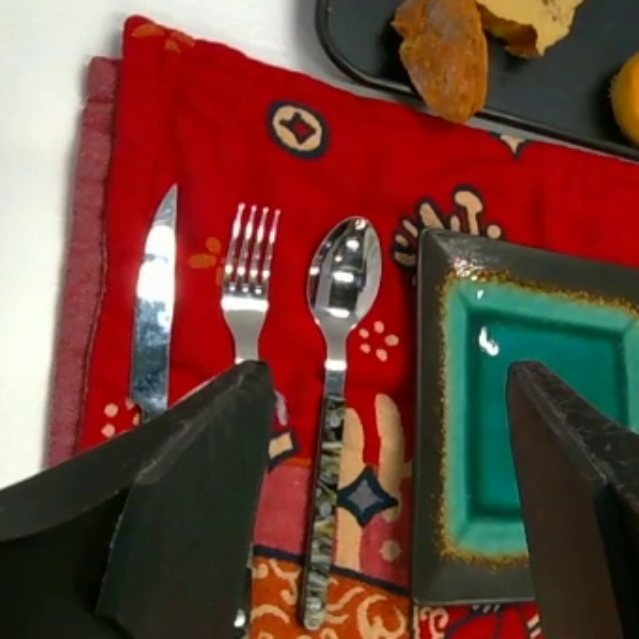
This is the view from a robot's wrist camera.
**If the picture were reflected across its vertical centre line, is the knife at pixel 156,273 then to the right or left of the cutlery at pixel 344,271?**
right

**To get rid of the part of the teal square plate at pixel 498,301 with a single half-width crop, which side should I cut away, left or right?**
right

**If you scanned the image starting at its left edge, which would you reach last, the cutlery at pixel 344,271 or the knife at pixel 156,273?**
the cutlery

